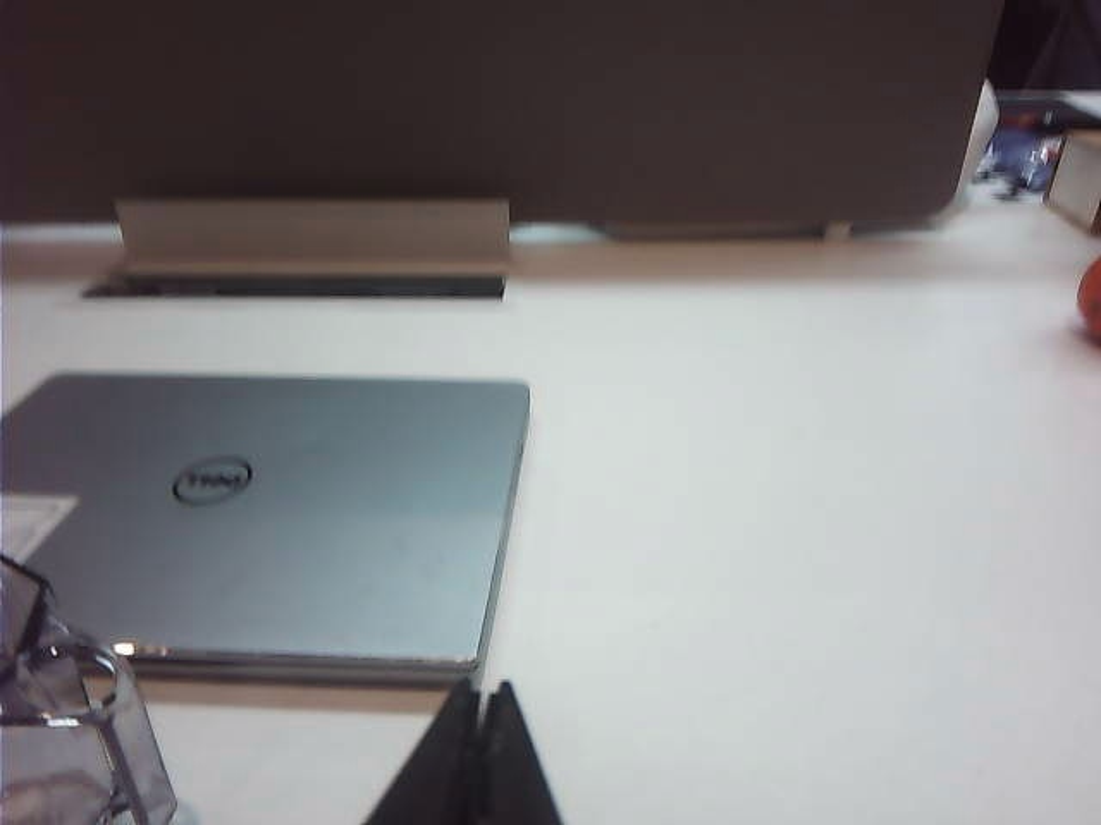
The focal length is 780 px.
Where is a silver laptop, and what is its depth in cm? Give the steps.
Pixel: (284, 528)
Opposite edges: (56, 521), (507, 533)
Size in pixels = √((507 - 56)² + (533 - 521)²) = 451 px
Real size ≈ 22.8 cm
Distance from the camera = focal length × real size / size in pixels = 780 × 22.8 / 451 = 39.4 cm
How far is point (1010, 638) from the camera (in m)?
0.352
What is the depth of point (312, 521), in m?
0.395
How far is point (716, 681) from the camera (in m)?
0.335
